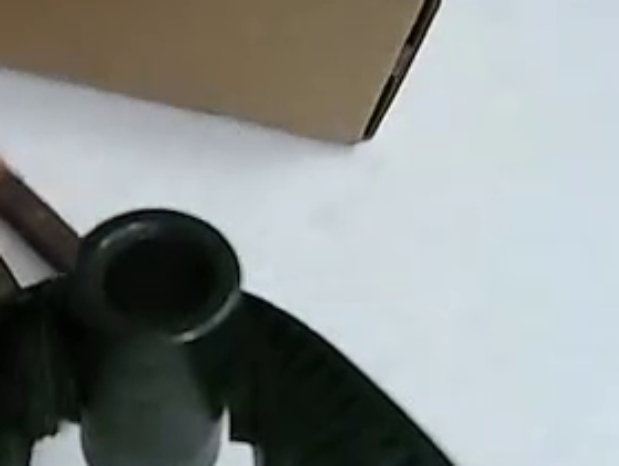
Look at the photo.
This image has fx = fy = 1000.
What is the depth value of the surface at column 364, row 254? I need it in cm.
24.6 cm
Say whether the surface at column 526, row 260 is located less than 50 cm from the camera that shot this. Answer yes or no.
yes
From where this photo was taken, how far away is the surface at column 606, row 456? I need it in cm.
23.4 cm
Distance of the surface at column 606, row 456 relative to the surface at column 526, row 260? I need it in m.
0.050 m
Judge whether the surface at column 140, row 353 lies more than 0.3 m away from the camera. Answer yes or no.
no
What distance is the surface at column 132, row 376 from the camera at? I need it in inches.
4.5 in
